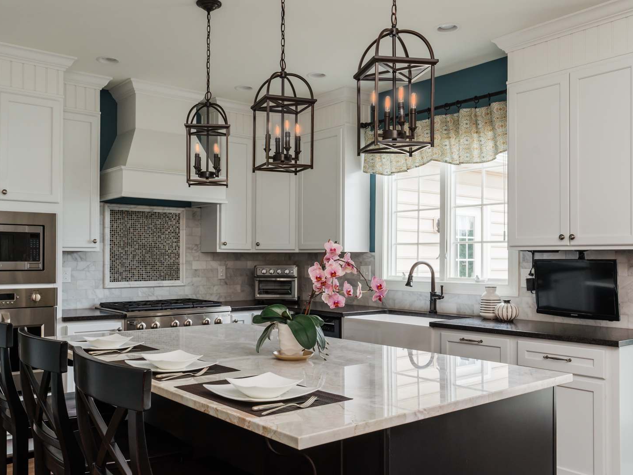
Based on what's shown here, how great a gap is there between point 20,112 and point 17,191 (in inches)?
21.6

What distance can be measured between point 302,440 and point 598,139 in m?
2.89

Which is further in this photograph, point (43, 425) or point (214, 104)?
point (214, 104)

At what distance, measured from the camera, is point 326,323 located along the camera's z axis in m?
4.86

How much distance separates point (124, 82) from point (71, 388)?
8.01 feet

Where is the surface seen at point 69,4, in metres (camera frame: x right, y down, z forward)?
(-1.42, -1.33, 3.34)

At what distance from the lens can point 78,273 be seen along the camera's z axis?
481cm

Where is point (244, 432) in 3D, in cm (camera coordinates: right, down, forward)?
(-25, 68, 207)

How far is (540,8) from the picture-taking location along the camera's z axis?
3.49m

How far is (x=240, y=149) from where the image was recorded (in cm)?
549

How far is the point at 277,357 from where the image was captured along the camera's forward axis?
2402mm

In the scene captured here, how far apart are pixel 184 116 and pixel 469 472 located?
406cm

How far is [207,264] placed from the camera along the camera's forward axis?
565 cm

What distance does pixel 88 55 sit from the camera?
4186mm

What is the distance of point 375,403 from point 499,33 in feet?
9.91

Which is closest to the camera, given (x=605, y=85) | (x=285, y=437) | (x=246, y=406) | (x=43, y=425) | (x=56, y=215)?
(x=285, y=437)

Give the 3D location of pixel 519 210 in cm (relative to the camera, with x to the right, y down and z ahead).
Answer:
(130, -17, 386)

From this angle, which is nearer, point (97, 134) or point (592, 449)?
point (592, 449)

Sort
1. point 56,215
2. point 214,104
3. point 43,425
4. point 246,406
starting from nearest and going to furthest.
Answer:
point 246,406
point 43,425
point 214,104
point 56,215

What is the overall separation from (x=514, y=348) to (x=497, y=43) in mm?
1982

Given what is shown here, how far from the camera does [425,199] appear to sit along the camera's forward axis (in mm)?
4958

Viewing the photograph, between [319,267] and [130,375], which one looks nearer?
[130,375]

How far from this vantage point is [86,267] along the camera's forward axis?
485 centimetres
